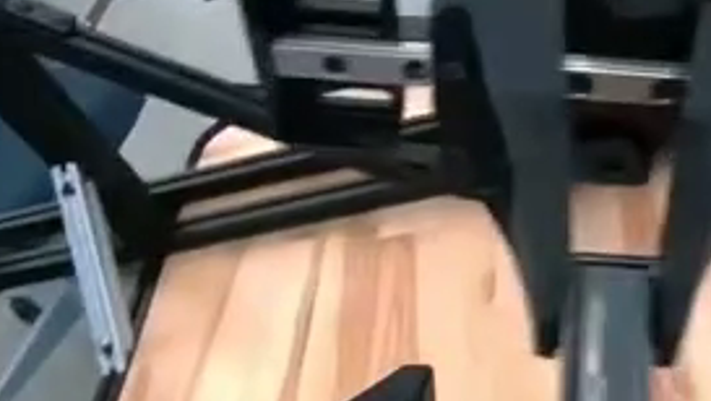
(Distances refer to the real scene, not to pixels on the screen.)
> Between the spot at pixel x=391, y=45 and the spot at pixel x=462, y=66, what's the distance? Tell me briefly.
approx 3cm
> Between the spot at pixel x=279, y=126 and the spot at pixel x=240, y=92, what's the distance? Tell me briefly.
approx 38cm
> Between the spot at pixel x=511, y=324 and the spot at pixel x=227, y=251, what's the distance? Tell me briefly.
approx 26cm
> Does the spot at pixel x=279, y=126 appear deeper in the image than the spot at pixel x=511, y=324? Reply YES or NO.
NO
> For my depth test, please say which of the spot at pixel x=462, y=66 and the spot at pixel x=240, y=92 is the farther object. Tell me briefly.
the spot at pixel x=240, y=92
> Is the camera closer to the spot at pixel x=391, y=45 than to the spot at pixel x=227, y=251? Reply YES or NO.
YES
